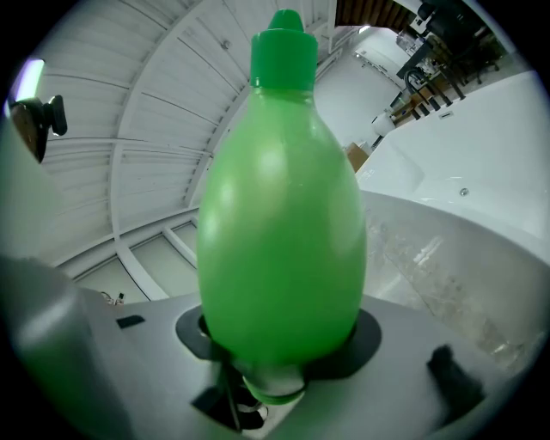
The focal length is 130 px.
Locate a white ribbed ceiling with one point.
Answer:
(155,87)

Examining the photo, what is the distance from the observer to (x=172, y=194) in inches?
92.34

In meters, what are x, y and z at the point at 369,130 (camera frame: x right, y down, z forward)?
(2.601, -2.540, 2.827)

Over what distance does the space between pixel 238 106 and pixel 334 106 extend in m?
2.765

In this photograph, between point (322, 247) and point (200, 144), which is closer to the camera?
point (322, 247)

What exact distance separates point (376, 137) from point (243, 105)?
3606mm

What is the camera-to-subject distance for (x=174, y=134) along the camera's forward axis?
1.514 metres

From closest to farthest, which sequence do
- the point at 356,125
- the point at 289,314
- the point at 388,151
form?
1. the point at 289,314
2. the point at 388,151
3. the point at 356,125

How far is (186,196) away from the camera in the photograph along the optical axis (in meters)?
2.765

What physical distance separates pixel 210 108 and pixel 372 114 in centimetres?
417.0

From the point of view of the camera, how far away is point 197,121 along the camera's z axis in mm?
1695

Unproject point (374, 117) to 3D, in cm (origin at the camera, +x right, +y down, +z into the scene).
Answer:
(279.1, -295.4, 266.3)

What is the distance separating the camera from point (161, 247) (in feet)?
6.825

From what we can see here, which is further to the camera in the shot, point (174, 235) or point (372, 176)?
point (174, 235)

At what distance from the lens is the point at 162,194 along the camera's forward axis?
209.1 cm

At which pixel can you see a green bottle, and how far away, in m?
(279, 233), 0.046 m

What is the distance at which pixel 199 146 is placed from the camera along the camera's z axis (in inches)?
85.49

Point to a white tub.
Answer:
(481,147)

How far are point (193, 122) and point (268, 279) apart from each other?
2695mm

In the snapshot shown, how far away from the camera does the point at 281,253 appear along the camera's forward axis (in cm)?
4.6
